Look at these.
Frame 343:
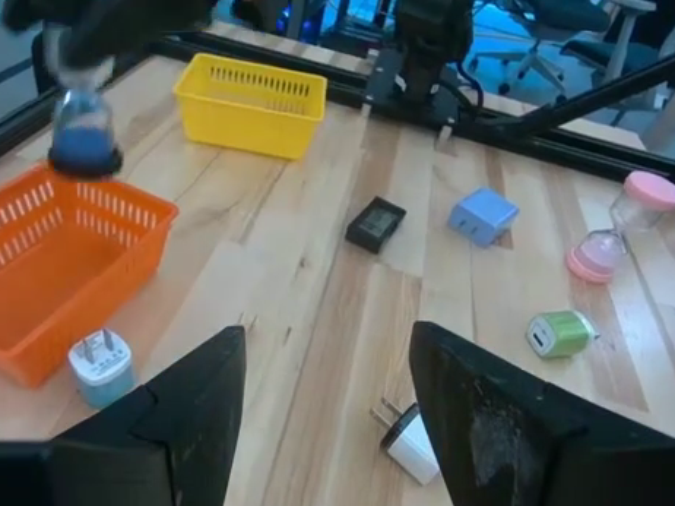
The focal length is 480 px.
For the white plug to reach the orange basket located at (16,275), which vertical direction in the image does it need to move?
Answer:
up
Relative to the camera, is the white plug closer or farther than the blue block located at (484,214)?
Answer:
closer
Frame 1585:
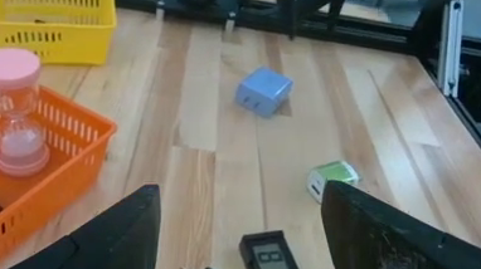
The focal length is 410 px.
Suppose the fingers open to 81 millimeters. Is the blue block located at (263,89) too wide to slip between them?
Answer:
no
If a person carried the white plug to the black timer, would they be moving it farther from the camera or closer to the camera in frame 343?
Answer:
farther
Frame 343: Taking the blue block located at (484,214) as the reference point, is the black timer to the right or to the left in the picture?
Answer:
left
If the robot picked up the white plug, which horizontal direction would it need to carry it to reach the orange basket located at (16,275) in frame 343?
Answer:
left
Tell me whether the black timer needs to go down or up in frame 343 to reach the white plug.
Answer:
down
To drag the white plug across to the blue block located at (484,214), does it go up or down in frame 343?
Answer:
up
